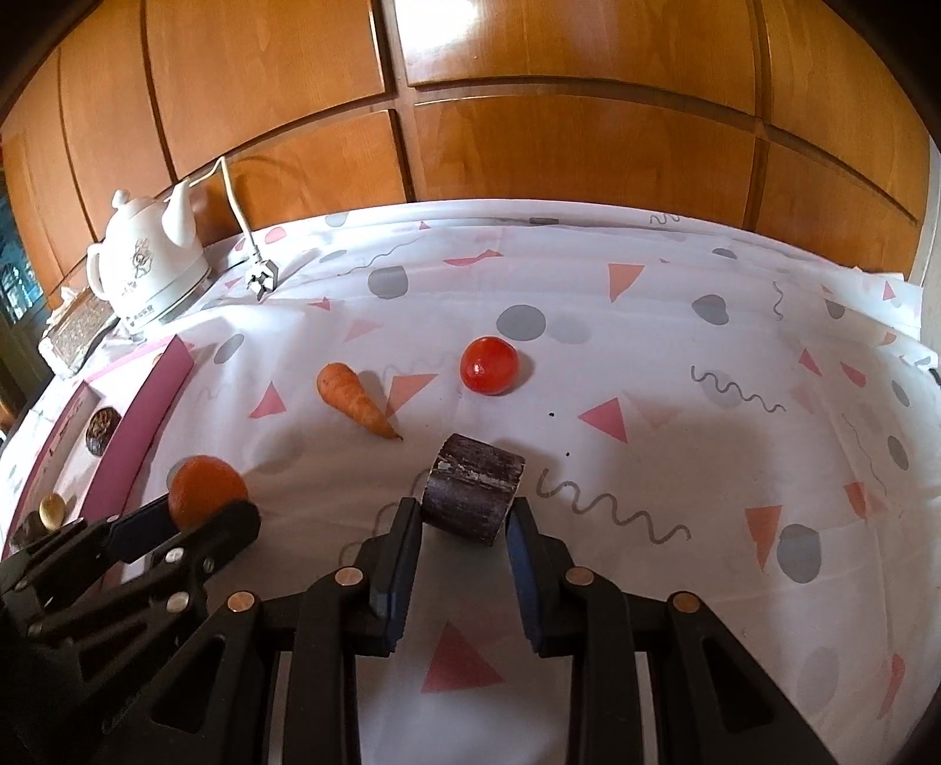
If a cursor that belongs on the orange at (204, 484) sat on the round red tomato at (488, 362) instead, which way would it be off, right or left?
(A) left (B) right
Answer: B
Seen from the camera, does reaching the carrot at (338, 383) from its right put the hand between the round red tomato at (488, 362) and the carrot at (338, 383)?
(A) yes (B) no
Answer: A
